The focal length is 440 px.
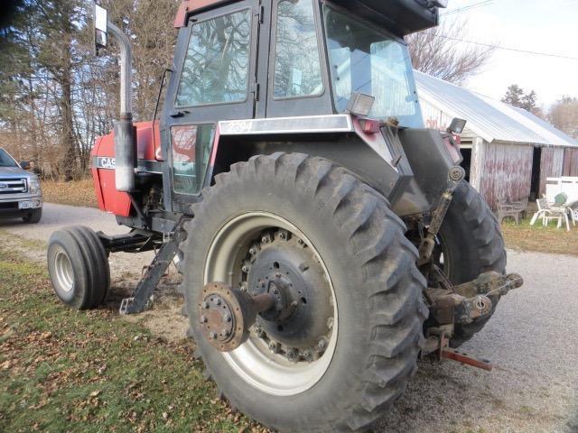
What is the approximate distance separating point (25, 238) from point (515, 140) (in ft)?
43.4

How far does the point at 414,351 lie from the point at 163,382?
191cm

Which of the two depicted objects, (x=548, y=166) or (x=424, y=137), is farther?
(x=548, y=166)

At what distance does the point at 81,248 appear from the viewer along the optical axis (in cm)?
430

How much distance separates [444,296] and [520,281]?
1.67ft

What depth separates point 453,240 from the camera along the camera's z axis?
3.42 m

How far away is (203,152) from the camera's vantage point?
3.51 meters

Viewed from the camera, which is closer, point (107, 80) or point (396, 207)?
point (396, 207)

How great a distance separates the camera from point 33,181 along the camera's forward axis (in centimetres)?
1023

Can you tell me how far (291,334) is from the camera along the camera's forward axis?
105 inches

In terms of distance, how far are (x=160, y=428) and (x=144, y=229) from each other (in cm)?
246

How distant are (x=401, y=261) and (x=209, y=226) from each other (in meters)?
1.23

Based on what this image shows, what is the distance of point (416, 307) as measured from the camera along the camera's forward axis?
204 cm

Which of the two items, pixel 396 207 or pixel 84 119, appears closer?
pixel 396 207

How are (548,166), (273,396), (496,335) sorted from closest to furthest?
(273,396)
(496,335)
(548,166)

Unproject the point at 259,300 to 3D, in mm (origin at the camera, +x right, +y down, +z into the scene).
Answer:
(-169, 485, 2512)

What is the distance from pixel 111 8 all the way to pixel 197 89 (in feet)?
52.0

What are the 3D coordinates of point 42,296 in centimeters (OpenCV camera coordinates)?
(-274, 89, 487)

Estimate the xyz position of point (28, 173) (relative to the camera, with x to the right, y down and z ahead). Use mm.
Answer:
(-6152, -1013, 10320)

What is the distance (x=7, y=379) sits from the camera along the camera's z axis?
3.14 metres

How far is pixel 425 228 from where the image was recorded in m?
3.44

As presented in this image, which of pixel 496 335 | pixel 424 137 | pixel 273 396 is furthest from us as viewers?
pixel 496 335

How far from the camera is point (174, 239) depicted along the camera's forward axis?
3.80 meters
